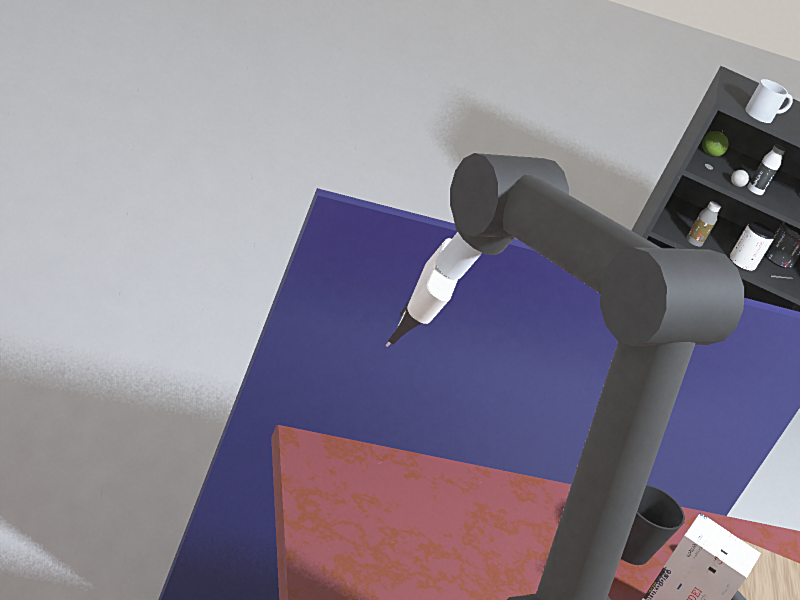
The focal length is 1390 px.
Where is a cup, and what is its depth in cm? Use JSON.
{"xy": [652, 525], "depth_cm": 195.3}
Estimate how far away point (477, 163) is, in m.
1.74
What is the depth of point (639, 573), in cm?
200.0
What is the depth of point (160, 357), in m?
3.12
